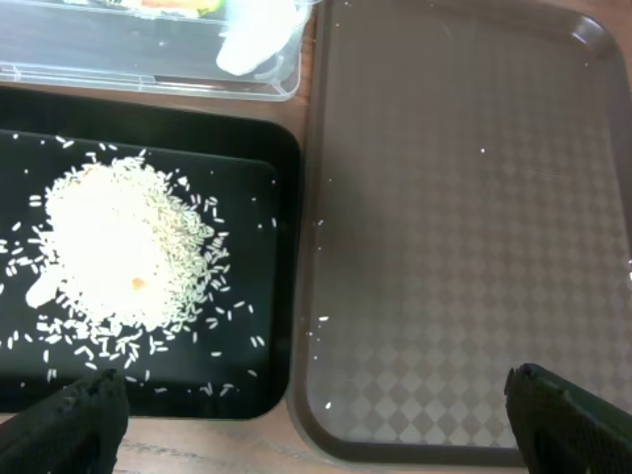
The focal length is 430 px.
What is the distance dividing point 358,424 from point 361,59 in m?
0.29

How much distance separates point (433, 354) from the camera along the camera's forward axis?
11.88 inches

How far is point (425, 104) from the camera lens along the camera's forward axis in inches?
14.29

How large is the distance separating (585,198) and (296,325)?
27.5 cm

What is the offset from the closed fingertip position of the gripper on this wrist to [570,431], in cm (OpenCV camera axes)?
(4.6, 0.0, -2.1)

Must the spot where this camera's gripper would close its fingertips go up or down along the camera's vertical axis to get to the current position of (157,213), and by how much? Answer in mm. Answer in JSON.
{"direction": "up", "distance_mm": 49}

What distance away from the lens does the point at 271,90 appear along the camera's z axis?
0.33 meters

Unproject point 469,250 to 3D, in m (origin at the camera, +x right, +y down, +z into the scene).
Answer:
(0.119, 0.011, 0.331)

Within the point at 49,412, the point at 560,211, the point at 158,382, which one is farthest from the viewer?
the point at 560,211

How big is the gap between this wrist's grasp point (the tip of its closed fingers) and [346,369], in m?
0.20

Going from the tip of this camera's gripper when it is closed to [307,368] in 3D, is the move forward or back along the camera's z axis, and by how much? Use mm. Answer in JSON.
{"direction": "forward", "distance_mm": 187}

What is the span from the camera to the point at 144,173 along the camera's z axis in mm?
298

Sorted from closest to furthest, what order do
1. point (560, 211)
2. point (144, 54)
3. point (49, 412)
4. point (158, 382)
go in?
point (49, 412), point (158, 382), point (144, 54), point (560, 211)

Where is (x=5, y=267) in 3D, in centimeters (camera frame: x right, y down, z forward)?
(-19.4, 1.9, 26.4)

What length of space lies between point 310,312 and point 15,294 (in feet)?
0.61

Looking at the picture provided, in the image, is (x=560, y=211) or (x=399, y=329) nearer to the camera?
(x=399, y=329)

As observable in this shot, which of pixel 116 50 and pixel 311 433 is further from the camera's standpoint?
pixel 116 50

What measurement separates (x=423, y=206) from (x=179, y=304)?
19.4 centimetres

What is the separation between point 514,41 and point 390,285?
0.28 metres

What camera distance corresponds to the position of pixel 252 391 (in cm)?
27.1

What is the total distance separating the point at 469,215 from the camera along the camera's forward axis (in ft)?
1.11

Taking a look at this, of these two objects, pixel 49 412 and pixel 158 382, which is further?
pixel 158 382

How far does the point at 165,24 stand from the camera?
324 mm

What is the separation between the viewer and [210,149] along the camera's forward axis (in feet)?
1.01

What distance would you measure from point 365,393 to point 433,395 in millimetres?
49

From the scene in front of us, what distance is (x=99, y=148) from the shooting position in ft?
0.98

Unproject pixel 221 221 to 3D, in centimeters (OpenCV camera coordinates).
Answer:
(-6.6, -1.1, 30.0)
